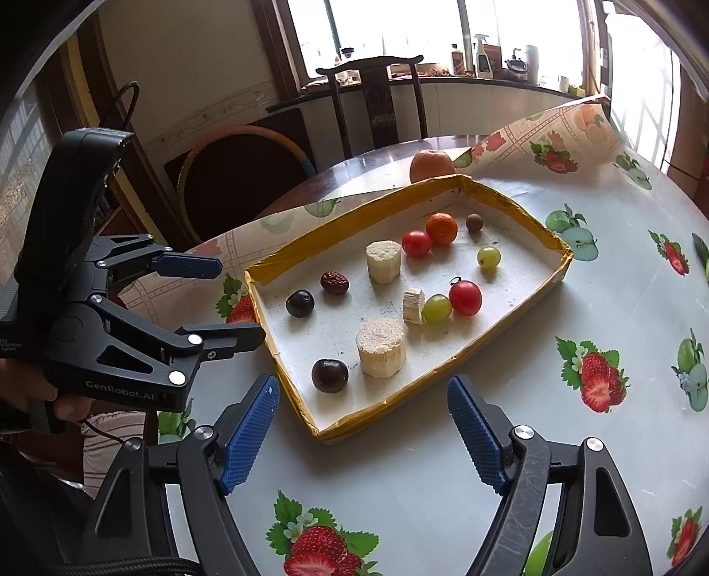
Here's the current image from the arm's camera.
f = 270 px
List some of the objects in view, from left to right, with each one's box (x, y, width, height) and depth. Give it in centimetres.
- yellow cardboard tray: [245, 175, 328, 266]; 28.4 cm
- dark purple grape: [286, 290, 29, 28]; 25.2 cm
- small brown round fruit: [312, 359, 37, 34]; 19.6 cm
- dark wooden chair: [316, 55, 112, 104]; 88.0 cm
- small brown round fruit: [320, 271, 29, 24]; 26.6 cm
- white cylindrical chunk: [355, 319, 51, 59]; 19.9 cm
- white cylindrical chunk: [366, 240, 35, 44]; 25.3 cm
- red cherry tomato: [401, 230, 31, 29]; 27.6 cm
- white cylindrical chunk: [402, 289, 23, 36]; 22.2 cm
- green grape: [422, 294, 30, 29]; 22.3 cm
- small orange fruit: [425, 213, 33, 32]; 27.7 cm
- red cherry tomato: [448, 277, 34, 39]; 22.0 cm
- small brown round fruit: [466, 214, 17, 19]; 29.0 cm
- green grape: [477, 246, 24, 24]; 25.3 cm

